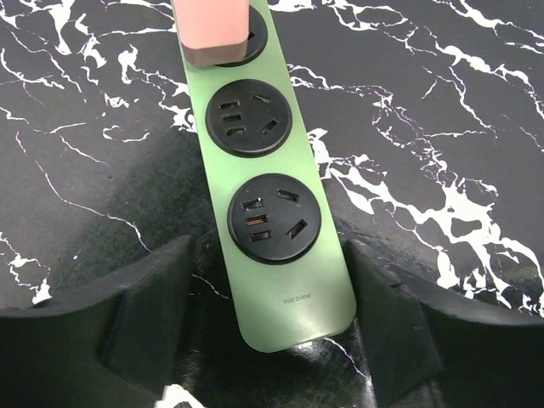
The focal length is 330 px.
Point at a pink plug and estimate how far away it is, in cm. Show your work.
Location: (212, 25)
Edges: (178, 33), (248, 33)
Apparent size = 248 - 178 = 70 px
Actual size: about 2.6 cm
Depth = focal length * actual size / apparent size = 330 * 2.6 / 70 = 12.3 cm
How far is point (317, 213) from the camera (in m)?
0.131
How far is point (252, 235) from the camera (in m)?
0.127
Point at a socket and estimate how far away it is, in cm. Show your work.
Location: (274, 212)
Edges: (228, 218), (320, 218)
Apparent size = 320 - 228 = 92 px
Actual size: about 3.6 cm
Depth = focal length * actual size / apparent size = 330 * 3.6 / 92 = 12.9 cm
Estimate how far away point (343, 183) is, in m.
0.168
